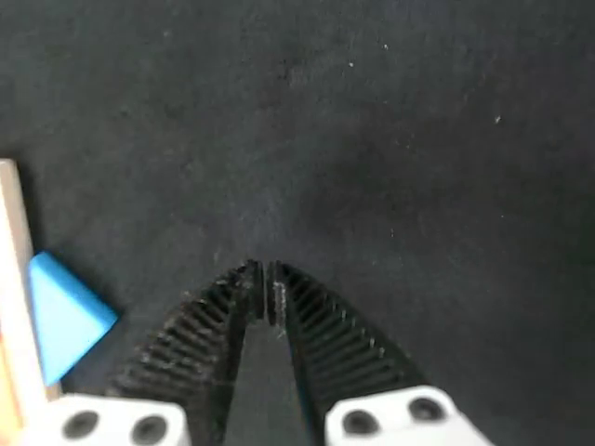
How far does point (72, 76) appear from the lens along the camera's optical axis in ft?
0.43

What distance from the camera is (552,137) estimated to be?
13.1 cm

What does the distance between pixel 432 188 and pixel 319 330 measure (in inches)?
2.58

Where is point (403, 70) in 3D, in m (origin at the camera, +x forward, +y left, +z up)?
(0.128, -0.034, 0.044)

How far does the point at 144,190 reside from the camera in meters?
0.14

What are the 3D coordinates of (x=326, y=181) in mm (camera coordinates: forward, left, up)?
(137, -11, 12)

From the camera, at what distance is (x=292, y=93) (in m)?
0.13

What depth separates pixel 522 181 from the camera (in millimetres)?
135

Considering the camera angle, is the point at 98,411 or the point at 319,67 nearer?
the point at 98,411

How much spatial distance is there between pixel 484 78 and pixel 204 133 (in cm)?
8.7

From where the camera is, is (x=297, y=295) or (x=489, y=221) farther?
(x=489, y=221)

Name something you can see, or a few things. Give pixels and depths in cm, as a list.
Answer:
- light blue triangle (64, 311): 14.5 cm

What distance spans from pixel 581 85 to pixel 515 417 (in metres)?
0.12

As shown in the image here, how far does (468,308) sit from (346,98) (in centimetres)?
8.3

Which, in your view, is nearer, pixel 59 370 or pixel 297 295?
pixel 297 295

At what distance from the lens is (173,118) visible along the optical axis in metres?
0.13

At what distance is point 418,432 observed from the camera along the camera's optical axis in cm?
7.1

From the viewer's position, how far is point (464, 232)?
140 millimetres
